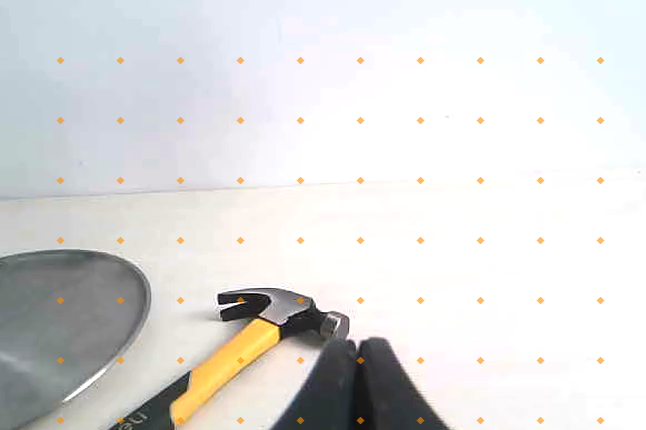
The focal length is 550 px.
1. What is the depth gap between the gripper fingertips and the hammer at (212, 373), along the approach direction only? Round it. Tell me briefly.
About 0.22 m.
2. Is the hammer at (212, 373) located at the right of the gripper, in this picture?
no
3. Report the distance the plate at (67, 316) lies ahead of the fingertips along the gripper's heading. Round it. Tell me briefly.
Estimated 0.31 m.
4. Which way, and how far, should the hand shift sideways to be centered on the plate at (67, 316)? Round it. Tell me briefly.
From here, 0.24 m to the left.
